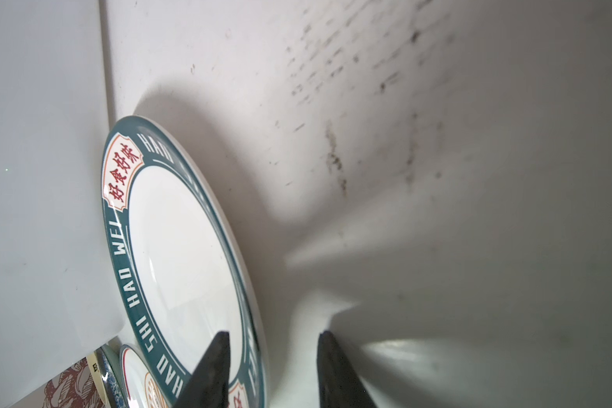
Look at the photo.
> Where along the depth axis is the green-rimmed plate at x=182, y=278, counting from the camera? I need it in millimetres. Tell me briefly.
160 mm.
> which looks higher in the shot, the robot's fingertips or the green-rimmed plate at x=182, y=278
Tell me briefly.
In the shot, the green-rimmed plate at x=182, y=278 appears higher than the robot's fingertips.
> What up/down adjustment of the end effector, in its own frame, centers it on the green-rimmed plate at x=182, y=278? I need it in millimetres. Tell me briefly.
The gripper should go 28 mm down.
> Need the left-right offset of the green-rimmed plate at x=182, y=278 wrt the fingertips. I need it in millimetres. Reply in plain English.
Roughly 54 mm to the left for the green-rimmed plate at x=182, y=278.
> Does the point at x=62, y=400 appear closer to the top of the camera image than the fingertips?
No.
